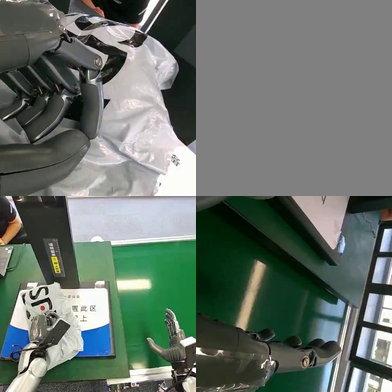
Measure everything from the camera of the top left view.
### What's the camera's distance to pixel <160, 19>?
Around 231 millimetres.

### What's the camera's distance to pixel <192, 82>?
Around 224 millimetres.

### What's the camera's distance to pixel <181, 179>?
Around 199 millimetres.

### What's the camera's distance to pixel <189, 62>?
Around 221 millimetres.

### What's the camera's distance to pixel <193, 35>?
Around 211 millimetres.

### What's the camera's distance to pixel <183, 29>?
Around 217 millimetres.

